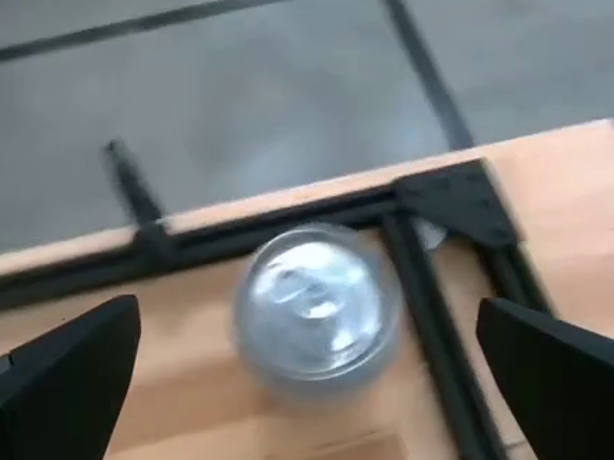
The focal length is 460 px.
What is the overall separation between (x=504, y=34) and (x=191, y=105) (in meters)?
1.100

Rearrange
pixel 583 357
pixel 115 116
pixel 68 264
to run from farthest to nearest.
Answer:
1. pixel 115 116
2. pixel 68 264
3. pixel 583 357

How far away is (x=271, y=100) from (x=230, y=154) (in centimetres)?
24.1

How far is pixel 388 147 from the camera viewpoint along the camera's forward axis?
4.603ft

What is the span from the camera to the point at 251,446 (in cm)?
25.1

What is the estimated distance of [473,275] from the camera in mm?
287

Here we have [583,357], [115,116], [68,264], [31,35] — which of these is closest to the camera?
[583,357]

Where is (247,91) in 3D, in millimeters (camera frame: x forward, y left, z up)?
(1504, 198, 460)

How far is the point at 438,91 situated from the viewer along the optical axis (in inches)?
59.21

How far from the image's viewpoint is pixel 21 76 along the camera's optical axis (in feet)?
5.028

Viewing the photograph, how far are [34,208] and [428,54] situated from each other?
136.0 cm

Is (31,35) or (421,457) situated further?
(31,35)

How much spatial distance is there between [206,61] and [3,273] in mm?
1427

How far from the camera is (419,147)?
4.605 feet

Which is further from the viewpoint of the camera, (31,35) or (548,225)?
(31,35)

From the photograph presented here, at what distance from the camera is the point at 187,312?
11.14 inches

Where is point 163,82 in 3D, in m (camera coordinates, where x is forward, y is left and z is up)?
(1.520, 0.490, 0.501)

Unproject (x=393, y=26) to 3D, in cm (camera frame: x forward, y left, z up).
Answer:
(163.3, -30.0, 71.9)

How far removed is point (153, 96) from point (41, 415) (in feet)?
5.175

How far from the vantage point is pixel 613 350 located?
80mm

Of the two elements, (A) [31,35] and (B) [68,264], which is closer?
(B) [68,264]

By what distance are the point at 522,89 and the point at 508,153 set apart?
136.8 centimetres

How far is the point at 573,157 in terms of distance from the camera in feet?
1.060
